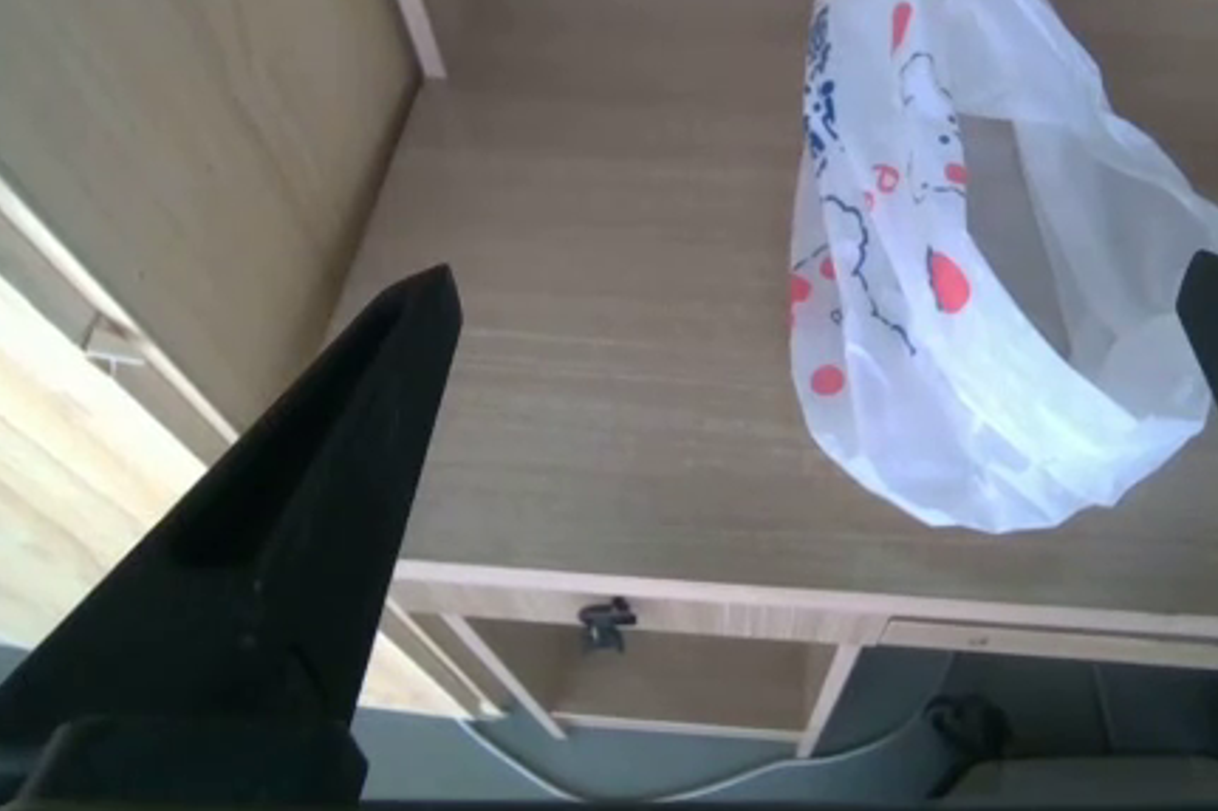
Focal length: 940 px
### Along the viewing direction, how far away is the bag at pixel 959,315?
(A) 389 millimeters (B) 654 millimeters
A

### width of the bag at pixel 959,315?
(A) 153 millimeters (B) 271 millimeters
B

